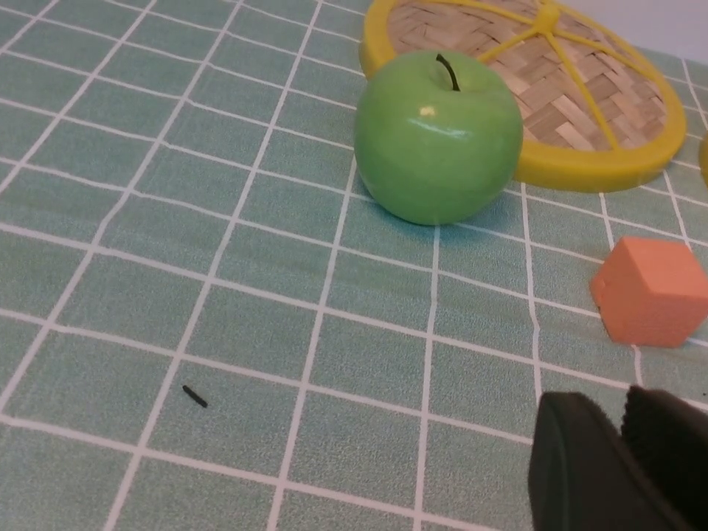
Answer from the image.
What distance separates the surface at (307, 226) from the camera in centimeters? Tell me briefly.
Maybe 31.5 cm.
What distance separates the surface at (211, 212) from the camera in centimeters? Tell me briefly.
Looks like 30.6 cm.
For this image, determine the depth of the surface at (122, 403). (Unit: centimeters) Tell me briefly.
About 23.1 cm.
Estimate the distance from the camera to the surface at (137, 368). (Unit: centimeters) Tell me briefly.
Somewhere near 24.2 cm.
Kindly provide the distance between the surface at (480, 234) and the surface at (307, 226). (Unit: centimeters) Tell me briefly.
Estimated: 9.1 cm.
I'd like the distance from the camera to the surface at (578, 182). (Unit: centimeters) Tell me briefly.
It's about 38.2 cm away.
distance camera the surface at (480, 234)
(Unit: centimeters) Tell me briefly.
Roughly 34.2 cm from the viewpoint.
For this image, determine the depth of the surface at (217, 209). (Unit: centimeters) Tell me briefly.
Approximately 30.8 cm.
